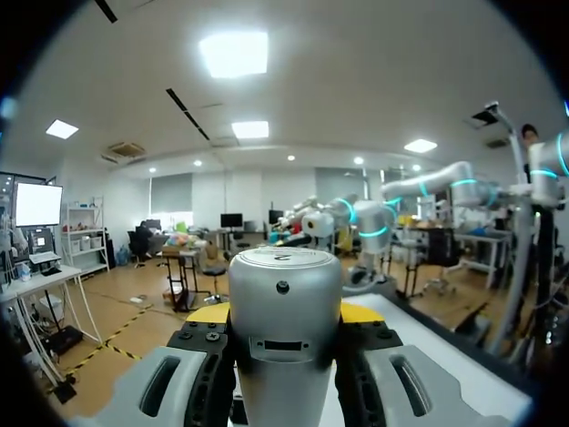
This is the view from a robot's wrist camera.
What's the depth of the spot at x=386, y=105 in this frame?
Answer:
2.20 m.
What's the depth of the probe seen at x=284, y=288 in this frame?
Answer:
0.07 m.
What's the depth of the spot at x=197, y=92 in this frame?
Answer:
1.85 m.
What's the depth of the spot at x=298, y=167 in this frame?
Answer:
5.41 m.
